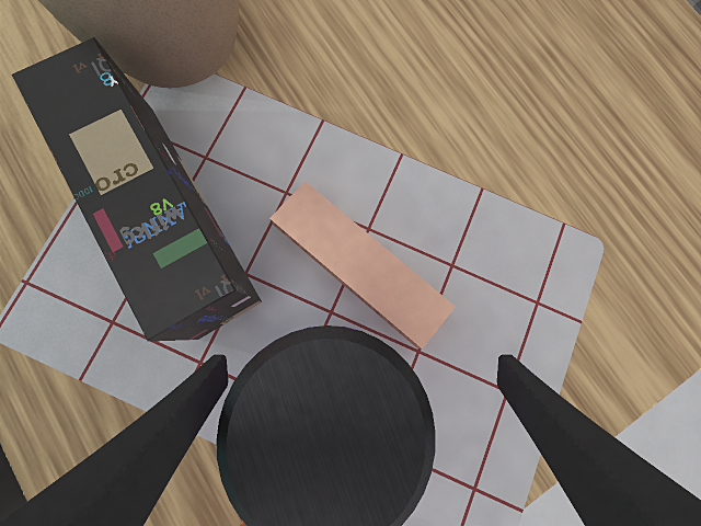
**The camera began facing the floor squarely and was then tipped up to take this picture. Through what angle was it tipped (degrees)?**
~11°

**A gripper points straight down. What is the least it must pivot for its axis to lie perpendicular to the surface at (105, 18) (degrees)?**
~89°

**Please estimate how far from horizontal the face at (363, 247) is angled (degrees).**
~0°

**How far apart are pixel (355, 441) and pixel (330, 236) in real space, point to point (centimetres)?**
~14.1 cm

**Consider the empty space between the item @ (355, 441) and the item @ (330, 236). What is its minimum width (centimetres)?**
~1.9 cm

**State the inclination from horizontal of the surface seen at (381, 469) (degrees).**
~0°

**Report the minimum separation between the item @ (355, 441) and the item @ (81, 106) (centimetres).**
~3.3 cm

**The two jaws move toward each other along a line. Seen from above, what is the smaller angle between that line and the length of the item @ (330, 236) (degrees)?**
~41°

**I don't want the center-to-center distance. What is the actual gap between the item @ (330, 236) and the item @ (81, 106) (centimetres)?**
~3.0 cm

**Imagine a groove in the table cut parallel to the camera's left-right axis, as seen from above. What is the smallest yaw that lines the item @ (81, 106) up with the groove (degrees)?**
~59°

